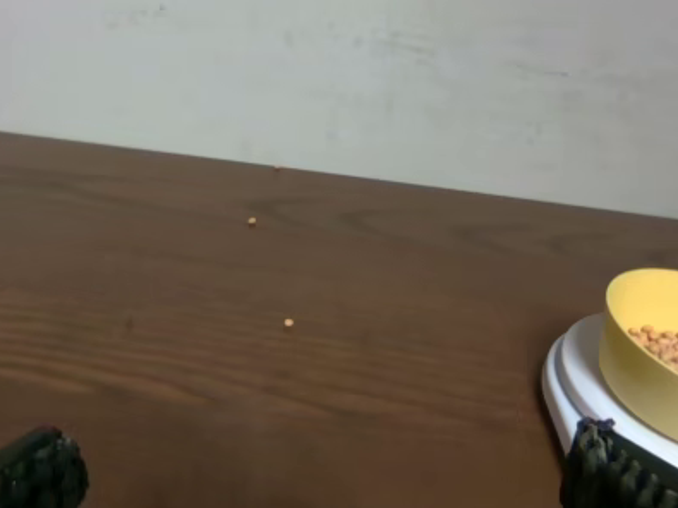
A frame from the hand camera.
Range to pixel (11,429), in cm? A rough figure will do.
28 centimeters

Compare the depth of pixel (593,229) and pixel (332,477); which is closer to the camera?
pixel (332,477)

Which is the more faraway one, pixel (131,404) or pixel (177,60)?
pixel (177,60)

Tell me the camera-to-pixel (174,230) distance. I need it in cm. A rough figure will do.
47 centimeters

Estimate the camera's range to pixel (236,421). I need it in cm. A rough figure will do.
30 centimeters

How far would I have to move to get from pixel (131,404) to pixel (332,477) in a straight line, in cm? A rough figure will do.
12 centimeters

